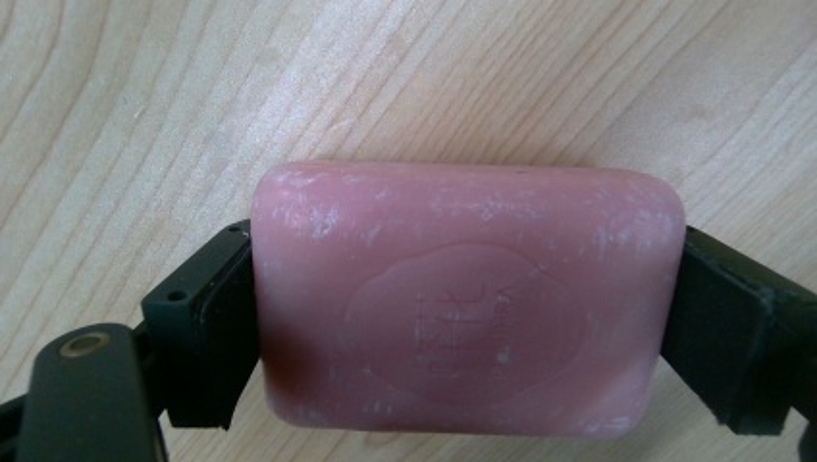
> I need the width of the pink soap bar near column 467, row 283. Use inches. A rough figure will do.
2
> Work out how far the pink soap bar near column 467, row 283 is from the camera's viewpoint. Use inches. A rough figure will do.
3
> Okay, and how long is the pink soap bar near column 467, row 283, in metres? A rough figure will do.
0.07
